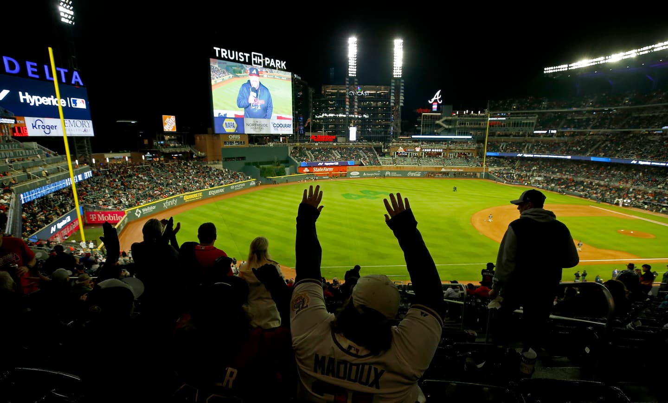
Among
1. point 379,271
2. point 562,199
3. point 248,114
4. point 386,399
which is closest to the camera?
point 386,399

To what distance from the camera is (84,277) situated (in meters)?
5.13

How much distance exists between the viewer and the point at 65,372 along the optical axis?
3021 mm

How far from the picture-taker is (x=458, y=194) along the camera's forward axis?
139 ft

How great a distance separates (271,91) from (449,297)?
155 feet

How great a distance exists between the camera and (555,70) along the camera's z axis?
6881 centimetres

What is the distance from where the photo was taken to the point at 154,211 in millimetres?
30641

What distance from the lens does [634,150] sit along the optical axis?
46.7 meters

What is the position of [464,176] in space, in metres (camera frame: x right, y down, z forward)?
(25.42, -4.80, 61.06)

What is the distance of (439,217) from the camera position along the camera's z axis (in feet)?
100.0

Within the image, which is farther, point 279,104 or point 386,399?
point 279,104

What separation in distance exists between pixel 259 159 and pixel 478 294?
4997cm

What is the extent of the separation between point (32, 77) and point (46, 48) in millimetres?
11992

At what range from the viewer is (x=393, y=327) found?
1.74 metres

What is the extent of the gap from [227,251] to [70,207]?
13.2 metres

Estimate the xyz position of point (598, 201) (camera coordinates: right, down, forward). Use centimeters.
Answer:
(3226, 6, 3809)

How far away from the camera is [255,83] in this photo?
1865 inches

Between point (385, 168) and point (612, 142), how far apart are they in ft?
123

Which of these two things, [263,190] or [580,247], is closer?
[580,247]

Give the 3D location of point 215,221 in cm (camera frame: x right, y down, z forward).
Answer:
(-1065, 179, 2797)

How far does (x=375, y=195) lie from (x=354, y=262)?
22.6 meters

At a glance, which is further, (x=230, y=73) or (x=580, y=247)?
(x=230, y=73)

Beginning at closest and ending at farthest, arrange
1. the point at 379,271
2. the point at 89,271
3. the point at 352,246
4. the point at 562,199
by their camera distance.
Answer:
the point at 89,271
the point at 379,271
the point at 352,246
the point at 562,199
